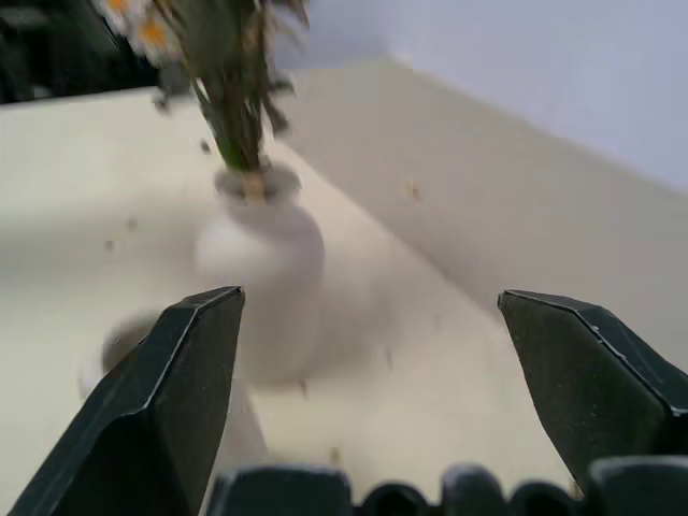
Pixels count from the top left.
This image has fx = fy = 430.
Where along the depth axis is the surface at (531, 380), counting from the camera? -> I'd estimate 0.09 m.
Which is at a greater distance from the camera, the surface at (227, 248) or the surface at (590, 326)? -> It's the surface at (227, 248).
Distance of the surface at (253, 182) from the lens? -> The depth is 0.23 m.
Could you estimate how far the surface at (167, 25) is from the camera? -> Its depth is about 0.18 m.
